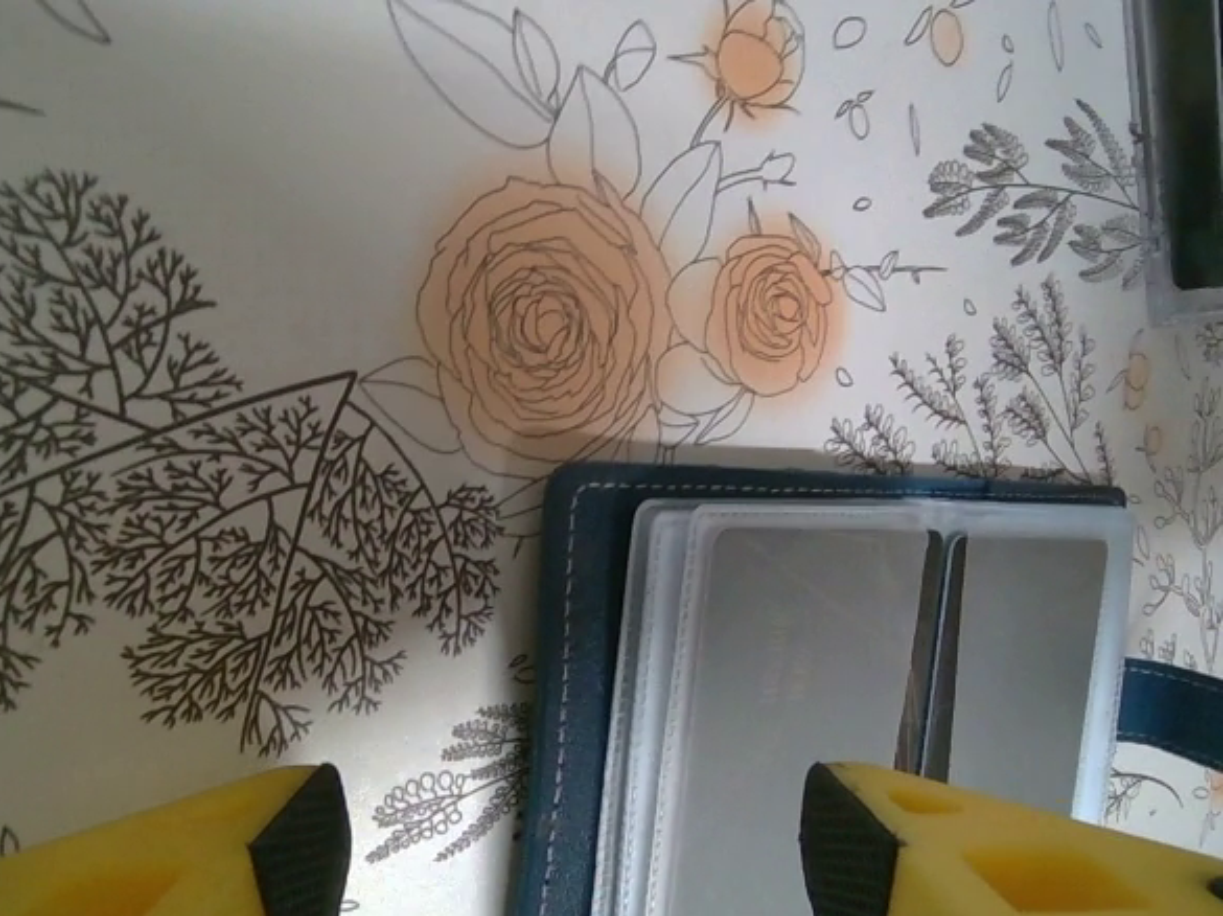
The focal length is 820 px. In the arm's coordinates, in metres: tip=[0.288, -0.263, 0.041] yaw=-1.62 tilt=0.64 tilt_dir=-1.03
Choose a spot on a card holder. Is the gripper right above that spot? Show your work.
Card holder: pixel (565, 693)
Spot straight below the gripper: (479, 729)
Gap right in the image ≈ 0.010 m
Gap up in the image ≈ 0.005 m
Image right, in the arm's axes = (cos(yaw), sin(yaw)) = (cos(-1.62), sin(-1.62)) = (-0.049, -0.999)
Image up, in the arm's axes = (-sin(yaw), cos(yaw)) = (0.999, -0.049)
Move = gap right × image right + gap up × image up = 0.010 × (-0.049, -0.999) + 0.005 × (0.999, -0.049) = (0.005, -0.010) m
Goal = tip + move = (0.288, -0.263) + (0.005, -0.010) = (0.293, -0.273) m
Length of the move = √(0.005² + (-0.010)²) = 0.011 m
Lined up (within 0.02 m)? 0.011 < 0.02, so yes
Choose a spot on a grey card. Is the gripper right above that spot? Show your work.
Grey card: pixel (795, 693)
Spot straight below the gripper: (479, 729)
Gap right in the image ≈ 0.049 m
Gap up in the image ≈ -0.001 m
Image right, in the arm's axes = (cos(yaw), sin(yaw)) = (cos(-1.62), sin(-1.62)) = (-0.049, -0.999)
Image up, in the arm's axes = (-sin(yaw), cos(yaw)) = (0.999, -0.049)
Move = gap right × image right + gap up × image up = 0.049 × (-0.049, -0.999) + (-0.001) × (0.999, -0.049) = (-0.003, -0.049) m
Goal = tip + move = (0.288, -0.263) + (-0.003, -0.049) = (0.285, -0.312) m
Length of the move = √((-0.003)² + (-0.049)²) = 0.049 m
Lined up (within 0.02 m)? 0.049 ≥ 0.02, so no
